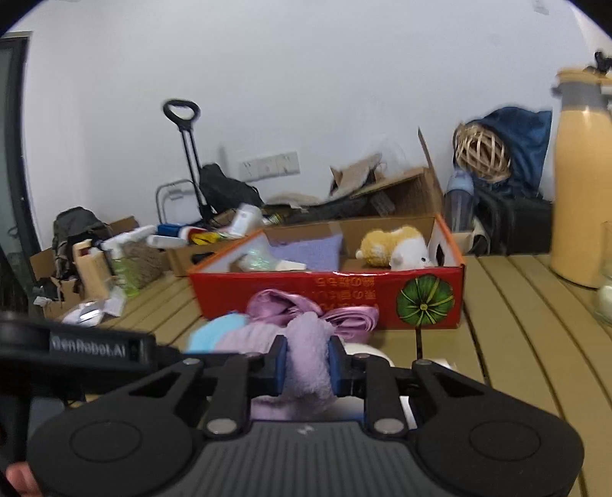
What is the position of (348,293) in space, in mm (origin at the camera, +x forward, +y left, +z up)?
(280, -41, -16)

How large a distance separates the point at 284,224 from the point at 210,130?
77.7 cm

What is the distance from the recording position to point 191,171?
2.888ft

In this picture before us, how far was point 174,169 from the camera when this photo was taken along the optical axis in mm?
1175

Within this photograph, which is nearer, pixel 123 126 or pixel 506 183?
pixel 506 183

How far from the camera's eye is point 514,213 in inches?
15.53

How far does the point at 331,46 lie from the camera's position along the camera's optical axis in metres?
0.796

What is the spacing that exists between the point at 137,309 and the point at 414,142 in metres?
0.963

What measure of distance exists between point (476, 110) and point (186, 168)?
122.9 cm

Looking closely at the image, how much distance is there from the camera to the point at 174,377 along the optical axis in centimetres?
7.9

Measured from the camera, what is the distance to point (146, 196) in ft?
4.177

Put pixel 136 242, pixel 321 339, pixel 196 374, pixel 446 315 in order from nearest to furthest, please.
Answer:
pixel 196 374 < pixel 321 339 < pixel 446 315 < pixel 136 242

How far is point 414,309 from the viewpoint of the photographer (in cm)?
26.7

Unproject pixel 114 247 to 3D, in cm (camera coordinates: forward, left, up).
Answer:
(51.4, 42.0, 6.4)

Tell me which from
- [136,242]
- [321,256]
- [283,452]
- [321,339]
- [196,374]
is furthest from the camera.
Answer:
[136,242]

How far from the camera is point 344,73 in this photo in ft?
2.735

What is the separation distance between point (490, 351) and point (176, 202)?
137.9 centimetres

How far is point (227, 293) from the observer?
0.335 m

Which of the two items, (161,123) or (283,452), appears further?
(161,123)

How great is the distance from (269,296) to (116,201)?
1.563 meters

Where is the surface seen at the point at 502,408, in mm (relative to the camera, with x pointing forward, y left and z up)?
(54, -50, -34)

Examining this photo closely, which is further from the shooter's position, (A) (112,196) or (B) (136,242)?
(A) (112,196)

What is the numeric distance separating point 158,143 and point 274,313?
4.288 feet
